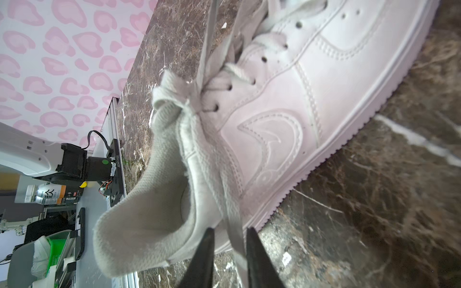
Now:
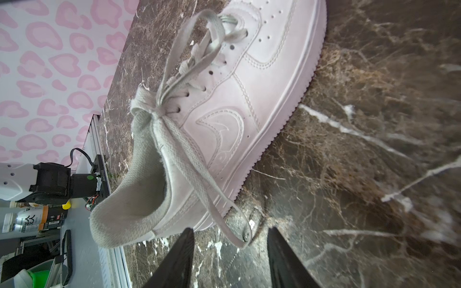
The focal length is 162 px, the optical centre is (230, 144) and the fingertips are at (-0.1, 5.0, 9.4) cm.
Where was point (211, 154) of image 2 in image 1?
[253, 173]
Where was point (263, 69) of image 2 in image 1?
[342, 59]
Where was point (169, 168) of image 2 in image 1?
[196, 186]
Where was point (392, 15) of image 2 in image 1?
out of view
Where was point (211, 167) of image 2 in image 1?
[251, 190]
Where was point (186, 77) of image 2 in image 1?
[230, 63]
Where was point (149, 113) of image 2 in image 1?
[178, 108]
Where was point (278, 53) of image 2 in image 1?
[370, 37]
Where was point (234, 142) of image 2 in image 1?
[285, 159]
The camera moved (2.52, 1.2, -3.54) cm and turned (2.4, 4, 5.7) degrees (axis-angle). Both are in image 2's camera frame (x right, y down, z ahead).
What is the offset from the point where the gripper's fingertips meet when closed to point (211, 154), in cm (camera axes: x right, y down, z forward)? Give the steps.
Match in image 1: (253, 173)
Lens distortion: small
Corrected for the turn = (253, 173) rotated by (-2.4, -4, -5.7) degrees = (245, 178)
Disparity in x = 245 - 211 = 34 px
Pixels from centre = 245 - 230 = 15 px
Depth = (focal length · move right - pixels from centre · move ahead) / disparity = (162 · 2.52 - 15 · (-3.54)) / 34 = (408.24 - (-53.1)) / 34 = 461.34 / 34 = 13.6 cm
Right of the camera = (x - centre x) · depth / focal length = (211 - 230) · 13.6 / 162 = -1.6 cm
Down from the camera = (y - centre y) · depth / focal length = (154 - 144) · 13.6 / 162 = 0.8 cm
From the fingertips = (right, down, depth) - fingertips = (-1.6, 0.8, 13.6) - (-0.1, 5.0, 9.4) = (-1.5, -4.2, 4.2) cm
Between the fingers? no
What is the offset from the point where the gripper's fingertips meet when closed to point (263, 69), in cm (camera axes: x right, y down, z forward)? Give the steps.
Match in image 1: (342, 59)
Lens distortion: small
Corrected for the turn = (342, 59) rotated by (-2.4, -4, -5.7) degrees = (316, 61)
Disparity in x = 316 - 263 = 53 px
Pixels from centre = 316 - 230 = 86 px
Depth = (focal length · move right - pixels from centre · move ahead) / disparity = (162 · 2.52 - 86 · (-3.54)) / 53 = (408.24 - (-304.44)) / 53 = 712.68 / 53 = 13.4 cm
Right of the camera ≈ 2.8 cm
Down from the camera ≈ -5.8 cm
From the fingertips = (right, down, depth) - fingertips = (2.8, -5.8, 13.4) - (-0.1, 5.0, 9.4) = (2.9, -10.8, 4.0) cm
Between the fingers? no
